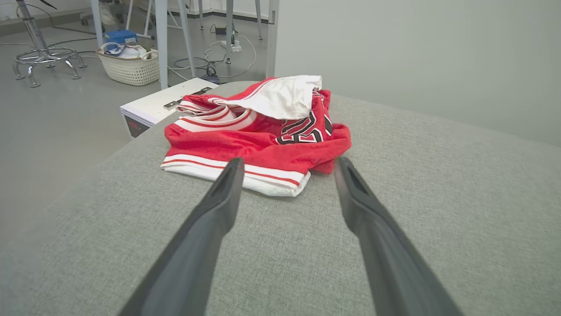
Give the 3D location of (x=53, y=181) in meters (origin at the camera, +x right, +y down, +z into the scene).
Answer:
(-0.750, 0.078, 0.720)

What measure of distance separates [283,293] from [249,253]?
0.041m

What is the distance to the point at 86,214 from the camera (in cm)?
21.8

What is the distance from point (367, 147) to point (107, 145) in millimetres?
976

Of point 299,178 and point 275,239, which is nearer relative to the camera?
point 275,239

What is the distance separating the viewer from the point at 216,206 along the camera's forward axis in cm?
7.8

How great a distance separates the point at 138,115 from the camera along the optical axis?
2.263 ft

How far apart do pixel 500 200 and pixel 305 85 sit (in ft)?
0.831

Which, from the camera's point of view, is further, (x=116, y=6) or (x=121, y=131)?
(x=116, y=6)

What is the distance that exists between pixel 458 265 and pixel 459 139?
222mm

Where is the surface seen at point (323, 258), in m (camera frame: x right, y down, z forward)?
(0.036, 0.084, 0.193)

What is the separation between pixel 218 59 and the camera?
165.3cm

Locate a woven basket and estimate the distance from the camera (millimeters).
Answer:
[130,68], 1129 millimeters

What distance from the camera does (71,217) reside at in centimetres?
21.6

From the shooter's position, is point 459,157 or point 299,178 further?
point 459,157

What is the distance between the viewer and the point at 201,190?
9.43 inches

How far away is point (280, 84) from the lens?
29.2cm

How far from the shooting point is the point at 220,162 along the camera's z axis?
0.830ft
